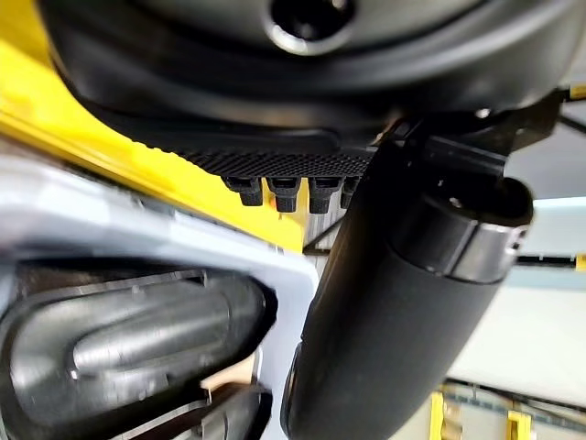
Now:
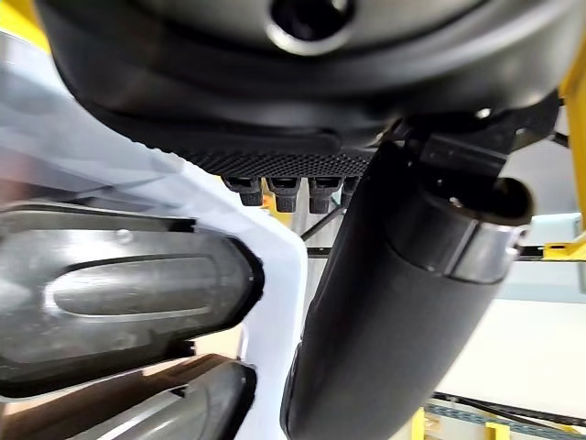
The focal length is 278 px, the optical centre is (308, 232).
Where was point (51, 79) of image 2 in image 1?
[6, 218]
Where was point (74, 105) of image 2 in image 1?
[37, 227]
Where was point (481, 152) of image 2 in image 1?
on the gripper
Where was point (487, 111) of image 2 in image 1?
on the gripper
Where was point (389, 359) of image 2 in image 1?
on the gripper
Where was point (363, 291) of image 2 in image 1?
on the gripper
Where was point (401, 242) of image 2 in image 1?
on the gripper
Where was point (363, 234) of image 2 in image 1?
on the gripper
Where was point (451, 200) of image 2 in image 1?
on the gripper
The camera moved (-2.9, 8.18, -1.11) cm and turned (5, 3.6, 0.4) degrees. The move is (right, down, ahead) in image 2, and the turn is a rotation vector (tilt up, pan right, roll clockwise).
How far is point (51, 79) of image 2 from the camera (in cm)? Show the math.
Same point in image 1: (6, 218)
Lens distortion: small
Corrected for the turn = (6, 218) rotated by (-5, -3.6, -0.4) degrees = (-35, 244)
Shift in y = 244 - 79 = 165 px
Pixels from centre = 244 - 232 = 12 px
Depth = (focal length × move down - pixels from centre × move ahead) / shift = (278 × 8.18 - 12 × (-1.11)) / 165 = (2274.04 - (-13.32)) / 165 = 2287.36 / 165 = 13.9 cm
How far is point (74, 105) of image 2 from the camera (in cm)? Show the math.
Same point in image 1: (37, 227)
Lens distortion: small
Corrected for the turn = (37, 227) rotated by (-5, -3.6, -0.4) degrees = (0, 254)
Shift in y = 254 - 105 = 149 px
Pixels from centre = 254 - 232 = 22 px
Depth = (focal length × move down - pixels from centre × move ahead) / shift = (278 × 8.18 - 22 × (-1.11)) / 149 = (2274.04 - (-24.42)) / 149 = 2298.46 / 149 = 15.4 cm
